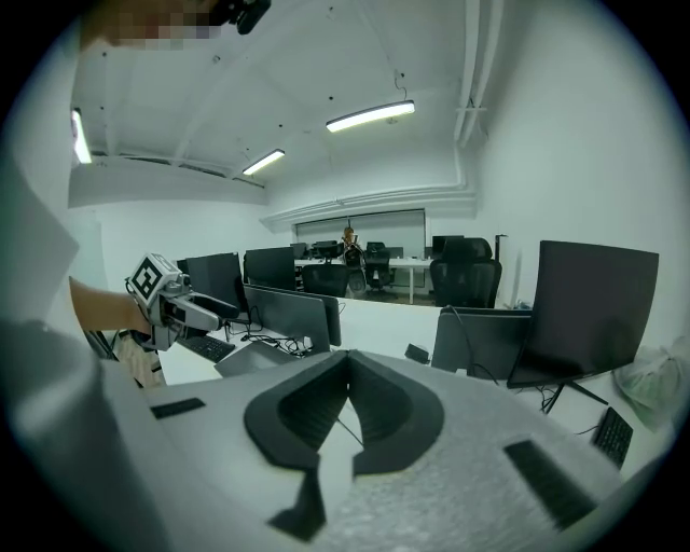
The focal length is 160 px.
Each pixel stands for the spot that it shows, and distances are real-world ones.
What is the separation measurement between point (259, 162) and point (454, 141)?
137.06 inches

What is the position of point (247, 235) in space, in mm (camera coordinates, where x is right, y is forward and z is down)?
(-2901, 4249, -1032)

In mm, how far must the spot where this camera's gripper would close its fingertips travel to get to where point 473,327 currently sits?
479

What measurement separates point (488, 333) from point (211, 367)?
1.053m

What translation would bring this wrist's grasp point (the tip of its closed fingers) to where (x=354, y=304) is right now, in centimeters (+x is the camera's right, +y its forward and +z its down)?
(5.9, 109.8, 19.9)

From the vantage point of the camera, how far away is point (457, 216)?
276.2cm

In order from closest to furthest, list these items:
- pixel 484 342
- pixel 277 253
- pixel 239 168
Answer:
pixel 484 342 < pixel 277 253 < pixel 239 168

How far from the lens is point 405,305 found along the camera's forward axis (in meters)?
1.106

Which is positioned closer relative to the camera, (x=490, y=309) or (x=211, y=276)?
(x=490, y=309)

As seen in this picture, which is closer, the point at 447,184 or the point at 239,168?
the point at 447,184

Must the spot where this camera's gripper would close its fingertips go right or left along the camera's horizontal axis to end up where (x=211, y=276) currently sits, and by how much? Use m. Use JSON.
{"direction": "left", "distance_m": 0.723}

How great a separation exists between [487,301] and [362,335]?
3.126 ft

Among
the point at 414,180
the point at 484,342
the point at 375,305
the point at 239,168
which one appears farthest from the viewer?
the point at 239,168

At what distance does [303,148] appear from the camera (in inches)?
122.19

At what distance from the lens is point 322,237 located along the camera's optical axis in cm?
449.8

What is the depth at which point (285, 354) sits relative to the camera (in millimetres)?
633

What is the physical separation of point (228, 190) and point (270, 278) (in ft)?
14.400

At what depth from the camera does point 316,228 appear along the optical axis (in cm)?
453.7

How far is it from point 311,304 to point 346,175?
373.0 centimetres

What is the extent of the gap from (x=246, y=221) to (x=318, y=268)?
3.953 m

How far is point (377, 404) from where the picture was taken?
0.067m

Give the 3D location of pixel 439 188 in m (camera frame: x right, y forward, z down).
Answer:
(1.537, 2.340, -1.387)

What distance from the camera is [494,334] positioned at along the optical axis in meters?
0.359

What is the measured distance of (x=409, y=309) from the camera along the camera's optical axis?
1033mm

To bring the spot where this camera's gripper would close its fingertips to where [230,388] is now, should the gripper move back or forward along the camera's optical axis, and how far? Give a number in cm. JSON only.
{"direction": "back", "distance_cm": 5.4}

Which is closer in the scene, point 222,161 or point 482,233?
point 482,233

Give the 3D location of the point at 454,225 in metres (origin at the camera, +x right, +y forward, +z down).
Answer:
(2.125, 2.834, -0.897)
